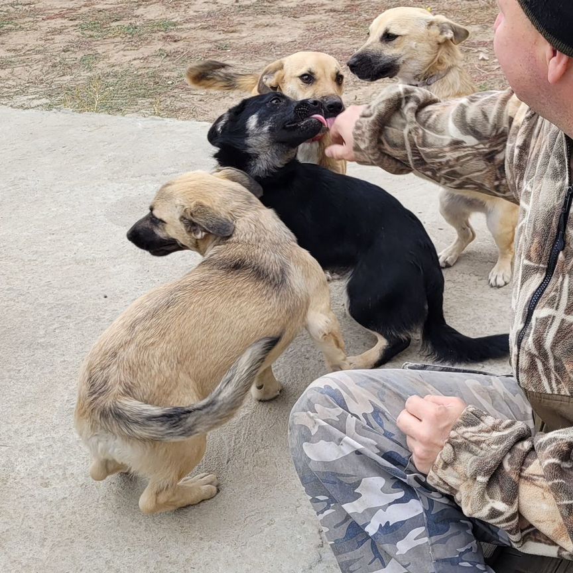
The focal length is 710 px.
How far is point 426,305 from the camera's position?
10.1 ft

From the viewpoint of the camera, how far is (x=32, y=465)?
2631 millimetres

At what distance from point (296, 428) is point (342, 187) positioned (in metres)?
1.69

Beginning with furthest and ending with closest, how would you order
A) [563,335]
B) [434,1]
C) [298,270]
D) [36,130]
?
1. [434,1]
2. [36,130]
3. [298,270]
4. [563,335]

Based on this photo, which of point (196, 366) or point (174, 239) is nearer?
point (196, 366)

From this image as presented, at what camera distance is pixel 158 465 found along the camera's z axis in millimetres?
2252

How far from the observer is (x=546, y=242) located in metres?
1.50

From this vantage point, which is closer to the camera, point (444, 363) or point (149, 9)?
point (444, 363)

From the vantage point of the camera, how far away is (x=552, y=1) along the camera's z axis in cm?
113

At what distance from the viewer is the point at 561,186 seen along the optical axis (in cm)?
150

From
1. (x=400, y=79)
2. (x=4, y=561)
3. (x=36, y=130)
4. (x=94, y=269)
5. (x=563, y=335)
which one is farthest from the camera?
(x=36, y=130)

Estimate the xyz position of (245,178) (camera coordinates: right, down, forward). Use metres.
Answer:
(-0.18, -0.48, 3.17)

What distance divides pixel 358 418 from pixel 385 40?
3568 mm

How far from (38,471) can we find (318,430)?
1.31 metres

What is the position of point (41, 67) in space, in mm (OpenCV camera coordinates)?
(-2705, -2413, 7867)

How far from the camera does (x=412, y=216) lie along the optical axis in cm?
325

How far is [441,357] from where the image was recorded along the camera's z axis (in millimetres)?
3082

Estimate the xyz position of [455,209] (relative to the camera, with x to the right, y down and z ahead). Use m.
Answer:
(0.88, -0.40, 3.70)

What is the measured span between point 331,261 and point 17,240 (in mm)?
2005

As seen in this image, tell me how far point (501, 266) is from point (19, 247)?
2.68 m

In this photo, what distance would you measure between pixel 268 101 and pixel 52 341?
1574mm

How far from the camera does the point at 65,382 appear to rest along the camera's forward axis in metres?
3.05

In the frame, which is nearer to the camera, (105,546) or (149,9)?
(105,546)
